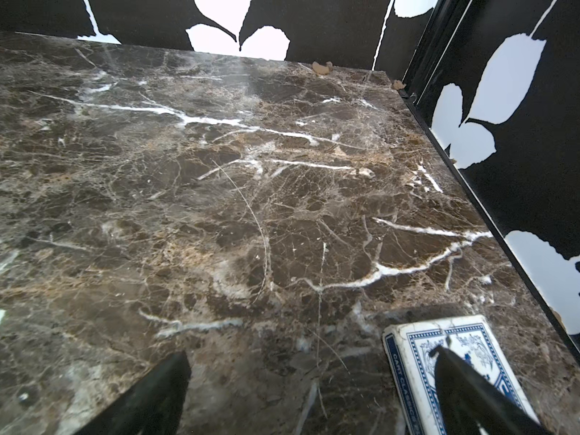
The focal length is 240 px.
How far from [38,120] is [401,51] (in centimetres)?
45.9

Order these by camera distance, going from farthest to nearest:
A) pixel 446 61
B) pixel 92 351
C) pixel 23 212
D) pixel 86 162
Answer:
pixel 446 61 → pixel 86 162 → pixel 23 212 → pixel 92 351

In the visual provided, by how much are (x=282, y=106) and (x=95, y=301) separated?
0.812ft

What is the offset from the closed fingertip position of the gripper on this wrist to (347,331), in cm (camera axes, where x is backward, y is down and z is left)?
(-6.3, 1.7, -3.1)

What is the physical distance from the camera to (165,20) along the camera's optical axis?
0.34 meters

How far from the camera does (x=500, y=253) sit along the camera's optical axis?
0.21 metres

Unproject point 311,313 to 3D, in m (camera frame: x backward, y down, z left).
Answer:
(-0.161, 0.060, -0.015)

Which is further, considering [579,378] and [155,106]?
[155,106]

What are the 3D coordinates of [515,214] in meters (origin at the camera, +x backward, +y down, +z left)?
(-0.264, -0.003, -0.262)

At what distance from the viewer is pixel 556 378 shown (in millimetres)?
151

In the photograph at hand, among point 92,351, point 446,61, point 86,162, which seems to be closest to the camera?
point 92,351

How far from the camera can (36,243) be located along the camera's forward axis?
0.550ft

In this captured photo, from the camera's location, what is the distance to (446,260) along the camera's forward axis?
0.650 ft

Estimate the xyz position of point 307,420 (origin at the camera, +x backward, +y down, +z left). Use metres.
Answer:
(-0.128, 0.102, -0.010)

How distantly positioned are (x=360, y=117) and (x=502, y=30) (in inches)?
7.57

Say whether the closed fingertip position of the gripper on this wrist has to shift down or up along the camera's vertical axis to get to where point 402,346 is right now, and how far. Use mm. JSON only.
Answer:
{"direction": "down", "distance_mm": 19}

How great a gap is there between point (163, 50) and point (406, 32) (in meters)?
0.35

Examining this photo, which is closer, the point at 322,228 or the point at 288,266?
the point at 288,266

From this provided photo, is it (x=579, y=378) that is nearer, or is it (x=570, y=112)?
(x=579, y=378)

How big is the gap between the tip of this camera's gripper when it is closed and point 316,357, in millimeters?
60

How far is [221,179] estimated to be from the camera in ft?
0.72

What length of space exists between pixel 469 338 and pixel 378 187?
13.8 centimetres

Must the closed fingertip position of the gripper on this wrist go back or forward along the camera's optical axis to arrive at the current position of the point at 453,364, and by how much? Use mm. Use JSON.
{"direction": "back", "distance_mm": 18}

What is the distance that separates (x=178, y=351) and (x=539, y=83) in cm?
40.5

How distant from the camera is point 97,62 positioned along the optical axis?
294 millimetres

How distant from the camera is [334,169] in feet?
0.81

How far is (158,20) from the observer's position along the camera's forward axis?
0.34 metres
